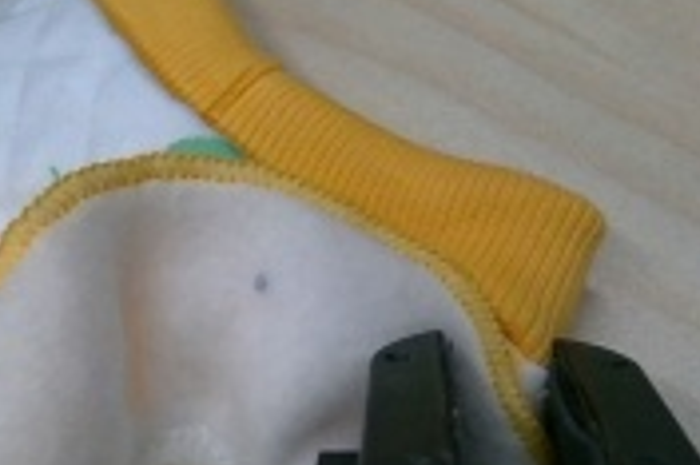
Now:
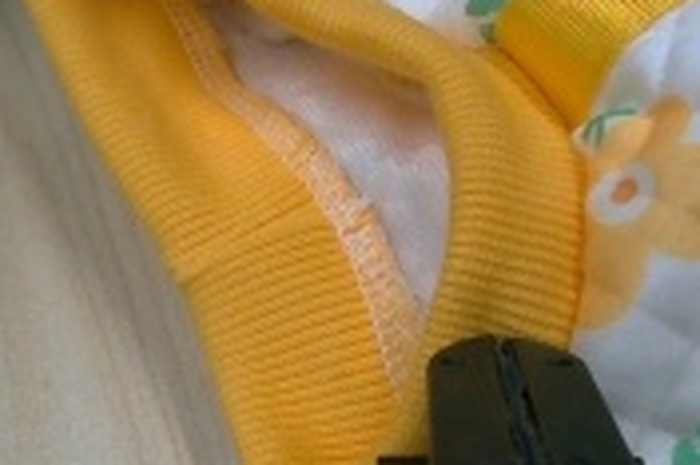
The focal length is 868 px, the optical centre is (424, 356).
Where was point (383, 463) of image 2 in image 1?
on the gripper
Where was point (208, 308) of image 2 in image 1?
out of view
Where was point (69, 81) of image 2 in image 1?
out of view
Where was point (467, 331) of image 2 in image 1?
moved
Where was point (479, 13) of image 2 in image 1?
out of view
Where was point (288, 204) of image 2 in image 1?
out of view
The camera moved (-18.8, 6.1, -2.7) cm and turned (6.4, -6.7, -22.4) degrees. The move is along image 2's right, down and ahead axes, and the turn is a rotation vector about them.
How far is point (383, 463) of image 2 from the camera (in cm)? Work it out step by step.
In image 1: it moves with the camera, so can't triangulate
Depth by eye ~ 8.7 cm
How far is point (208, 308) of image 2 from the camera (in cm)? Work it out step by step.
In image 1: out of view, so can't triangulate
Depth by eye ~ 9.9 cm
